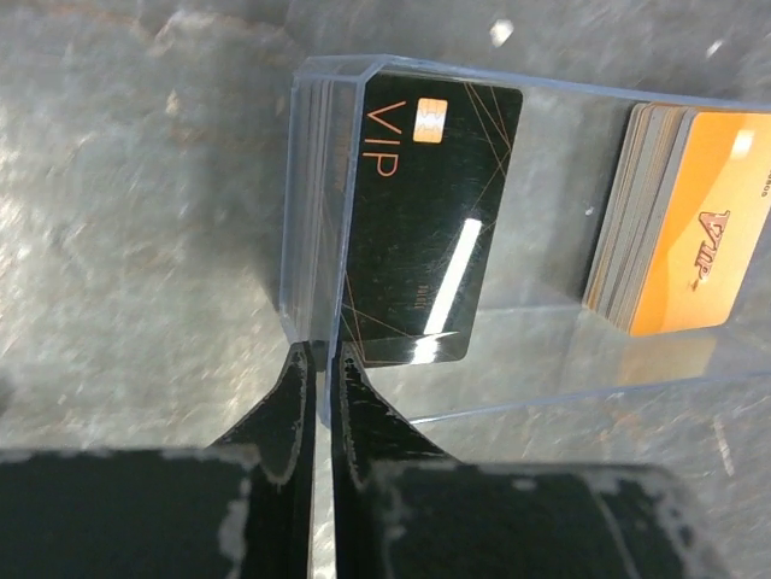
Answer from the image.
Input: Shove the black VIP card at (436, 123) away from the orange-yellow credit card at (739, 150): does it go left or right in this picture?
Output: left
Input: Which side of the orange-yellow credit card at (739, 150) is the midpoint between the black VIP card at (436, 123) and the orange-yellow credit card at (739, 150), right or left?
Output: left
